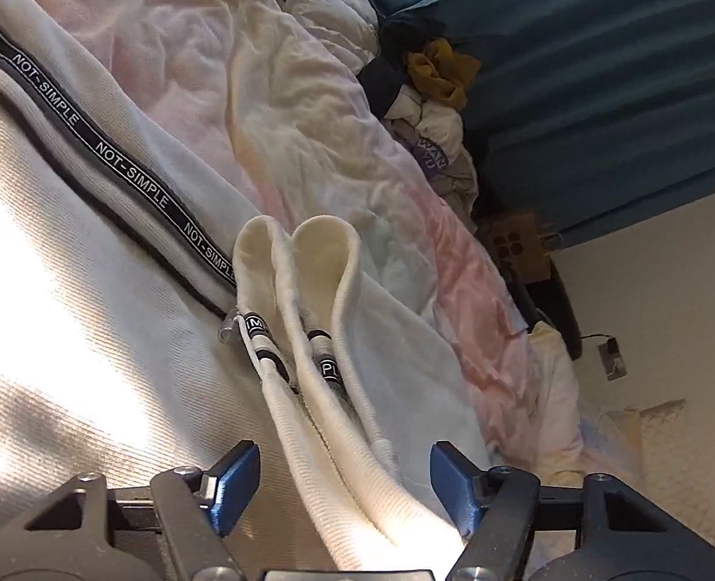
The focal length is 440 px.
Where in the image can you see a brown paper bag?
(515, 239)

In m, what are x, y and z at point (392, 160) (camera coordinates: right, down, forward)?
(0.042, -0.159, 0.523)

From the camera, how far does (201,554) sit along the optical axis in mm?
62

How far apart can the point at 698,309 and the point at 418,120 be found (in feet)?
4.74

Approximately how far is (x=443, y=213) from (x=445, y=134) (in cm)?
59.4

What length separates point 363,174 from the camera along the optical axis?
46.4cm

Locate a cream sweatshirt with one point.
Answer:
[17, 299]

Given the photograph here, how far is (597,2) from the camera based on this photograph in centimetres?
115.2

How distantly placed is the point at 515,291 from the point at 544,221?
892 millimetres

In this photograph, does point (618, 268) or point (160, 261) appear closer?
point (160, 261)

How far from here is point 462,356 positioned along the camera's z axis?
1.822 ft

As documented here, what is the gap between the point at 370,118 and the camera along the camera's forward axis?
0.52 m

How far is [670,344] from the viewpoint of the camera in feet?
4.90

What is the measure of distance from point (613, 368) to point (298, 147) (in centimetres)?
168.6

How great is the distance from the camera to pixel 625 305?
1714 millimetres

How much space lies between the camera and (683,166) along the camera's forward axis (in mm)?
1627

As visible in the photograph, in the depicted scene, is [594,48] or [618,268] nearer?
[594,48]

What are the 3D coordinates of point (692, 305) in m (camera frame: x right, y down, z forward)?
(1.452, 0.016, 1.510)

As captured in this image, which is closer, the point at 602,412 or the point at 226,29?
the point at 226,29
